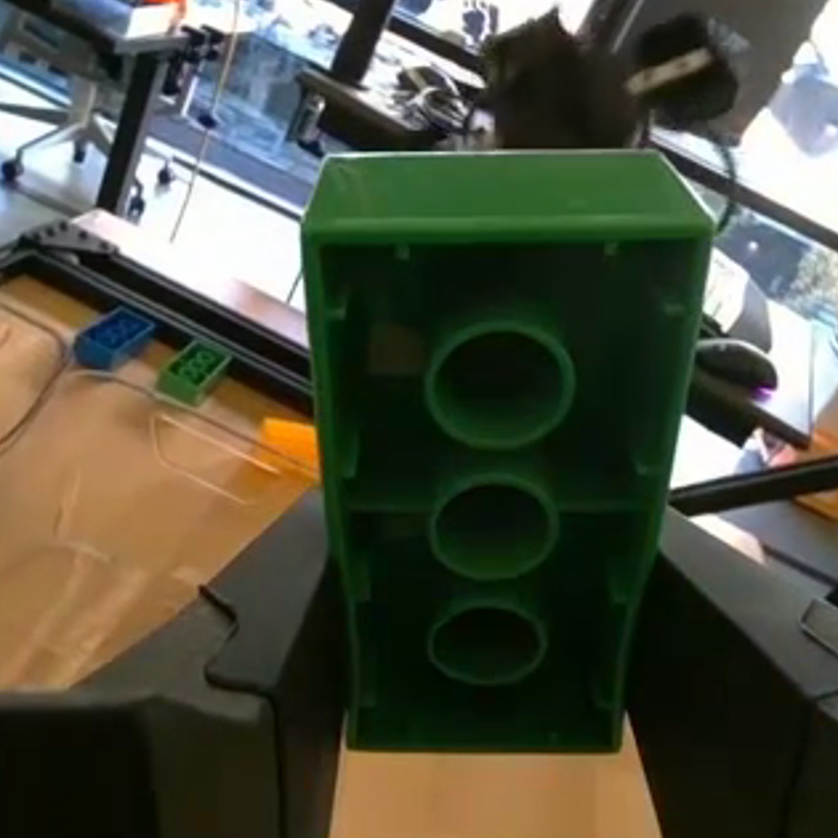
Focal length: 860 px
Estimate the held green block's real width, not how big it looks in the image.
[1] 32 millimeters
[2] 15 millimeters
[3] 69 millimeters
Answer: [1] 32 millimeters
At what distance from the camera does the held green block appear?
[1] 50 millimeters
[2] 75 millimeters
[3] 34 millimeters
[4] 111 millimeters
Answer: [2] 75 millimeters
